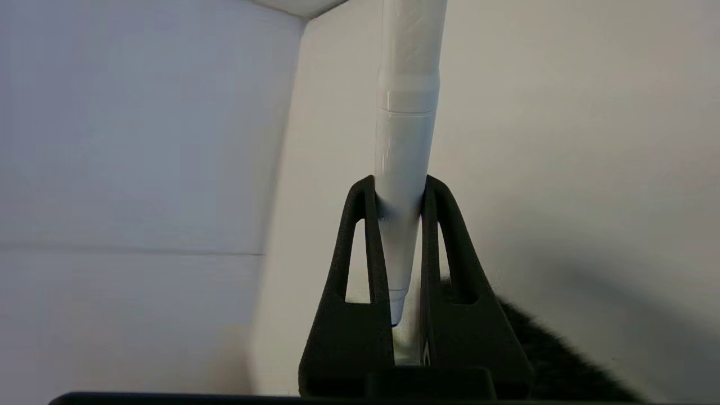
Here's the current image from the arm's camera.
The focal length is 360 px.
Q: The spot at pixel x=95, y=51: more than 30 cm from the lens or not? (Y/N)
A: Y.
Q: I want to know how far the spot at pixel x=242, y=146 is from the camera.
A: 57.8 cm.
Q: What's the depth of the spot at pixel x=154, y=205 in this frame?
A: 54.1 cm.
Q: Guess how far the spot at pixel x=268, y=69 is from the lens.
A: 57.3 cm.
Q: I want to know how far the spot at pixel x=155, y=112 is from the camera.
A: 52.2 cm.
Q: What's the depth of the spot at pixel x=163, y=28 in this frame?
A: 50.9 cm.
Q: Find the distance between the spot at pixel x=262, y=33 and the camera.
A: 56.2 cm.
